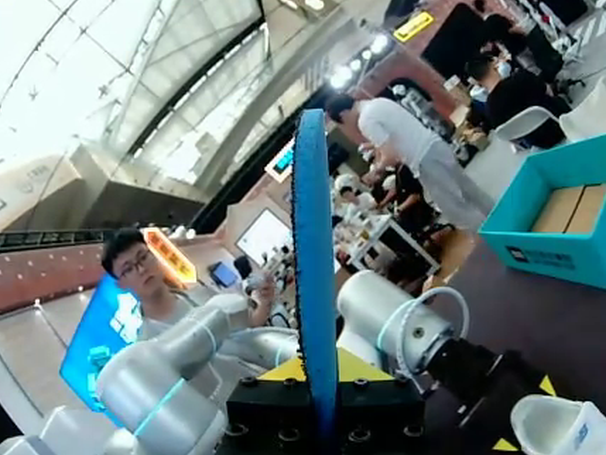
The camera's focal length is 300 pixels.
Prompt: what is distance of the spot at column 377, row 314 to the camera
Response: 0.43 meters

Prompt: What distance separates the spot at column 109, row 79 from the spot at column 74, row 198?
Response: 2.19 meters

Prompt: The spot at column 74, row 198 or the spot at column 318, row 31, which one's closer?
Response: The spot at column 74, row 198

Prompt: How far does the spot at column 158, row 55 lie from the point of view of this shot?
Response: 4.29 meters

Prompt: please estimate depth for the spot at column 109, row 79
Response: 3.84 meters

